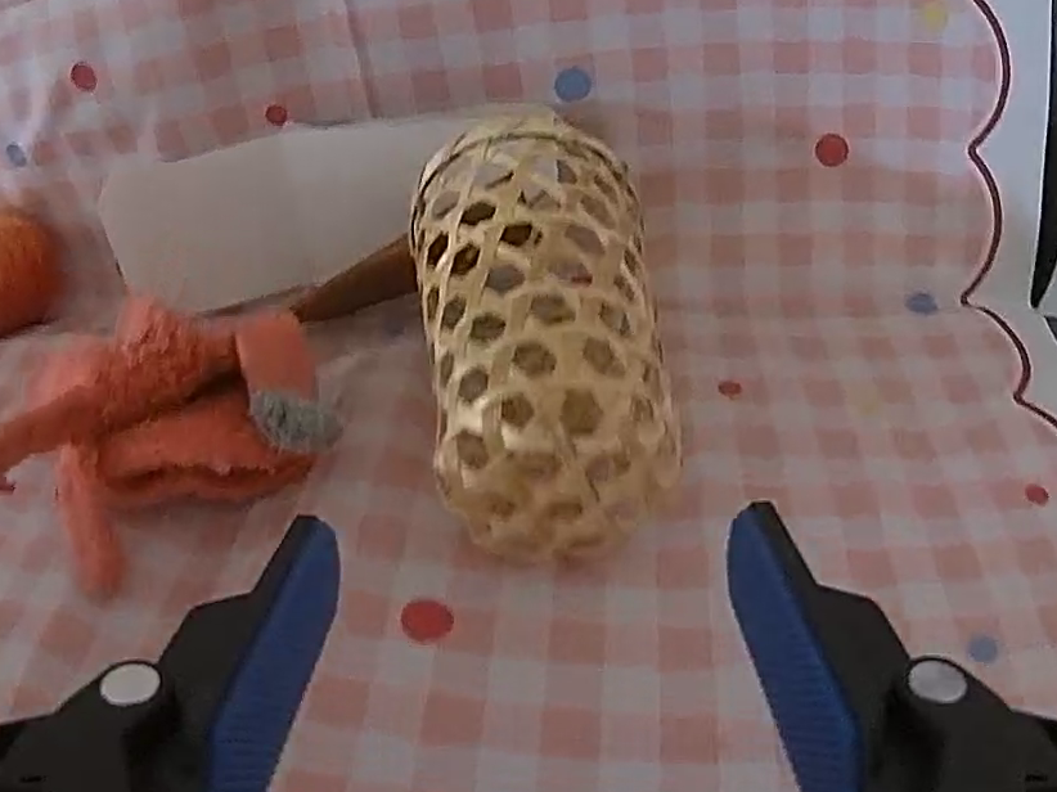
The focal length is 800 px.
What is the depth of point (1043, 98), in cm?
28.8
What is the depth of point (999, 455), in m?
0.253
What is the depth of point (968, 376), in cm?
29.2
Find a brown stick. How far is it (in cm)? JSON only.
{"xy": [359, 287], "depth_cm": 33.8}
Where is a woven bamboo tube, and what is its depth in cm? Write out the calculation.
Position in the image: (539, 345)
Endpoints: (429, 354), (655, 316)
Span in the image = √((655 - 429)² + (354 - 316)²) = 229 px
Physical span ≈ 6.5 cm
Distance from the camera = focal length × physical span / span in the image = 800 × 6.5 / 229 = 22.7 cm
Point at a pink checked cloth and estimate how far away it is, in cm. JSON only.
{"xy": [533, 756], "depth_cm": 18.0}
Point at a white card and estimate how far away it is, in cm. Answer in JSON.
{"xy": [262, 223], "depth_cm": 34.3}
